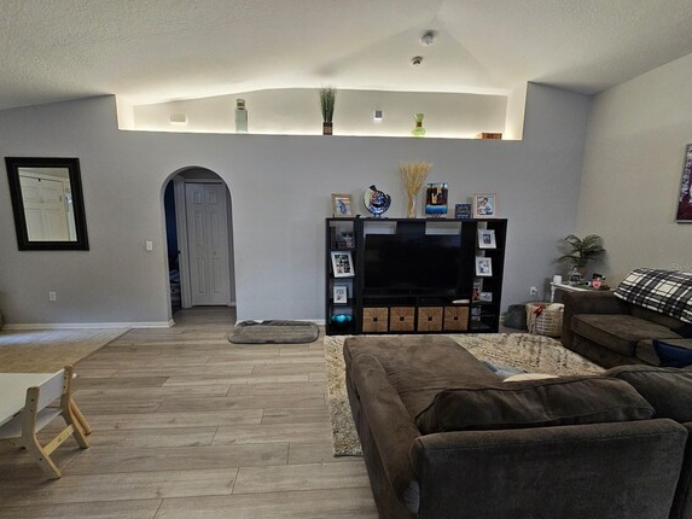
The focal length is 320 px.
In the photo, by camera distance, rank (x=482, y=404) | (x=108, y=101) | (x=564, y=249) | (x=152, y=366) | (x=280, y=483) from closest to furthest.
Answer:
(x=482, y=404)
(x=280, y=483)
(x=152, y=366)
(x=108, y=101)
(x=564, y=249)

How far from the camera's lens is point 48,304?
389 cm

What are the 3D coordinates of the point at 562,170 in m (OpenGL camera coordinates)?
(2.81, 1.15, -4.39)

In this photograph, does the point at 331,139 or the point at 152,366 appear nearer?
the point at 152,366

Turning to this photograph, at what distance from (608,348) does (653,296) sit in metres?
0.66

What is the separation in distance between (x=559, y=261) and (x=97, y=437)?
5275 millimetres

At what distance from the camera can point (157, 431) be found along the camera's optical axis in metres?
2.08

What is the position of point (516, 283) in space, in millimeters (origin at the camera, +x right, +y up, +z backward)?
(2313, -328, -4534)

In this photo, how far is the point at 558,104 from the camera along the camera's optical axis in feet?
14.1

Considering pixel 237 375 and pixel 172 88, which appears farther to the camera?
pixel 172 88

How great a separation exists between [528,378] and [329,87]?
397 cm

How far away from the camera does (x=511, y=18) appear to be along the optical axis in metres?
3.08

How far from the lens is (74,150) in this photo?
371cm

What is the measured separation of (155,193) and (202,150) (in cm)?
79

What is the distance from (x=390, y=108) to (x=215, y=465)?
4255 millimetres

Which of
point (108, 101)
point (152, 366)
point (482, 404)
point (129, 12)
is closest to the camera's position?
point (482, 404)

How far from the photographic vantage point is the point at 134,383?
8.79 ft

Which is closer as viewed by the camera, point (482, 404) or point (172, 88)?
point (482, 404)

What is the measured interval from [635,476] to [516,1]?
11.2 feet

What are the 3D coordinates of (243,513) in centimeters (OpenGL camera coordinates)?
(-50, -124, -152)

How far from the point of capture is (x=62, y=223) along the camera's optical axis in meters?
3.82

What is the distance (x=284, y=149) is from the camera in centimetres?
403

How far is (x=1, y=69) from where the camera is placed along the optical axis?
2.72 meters
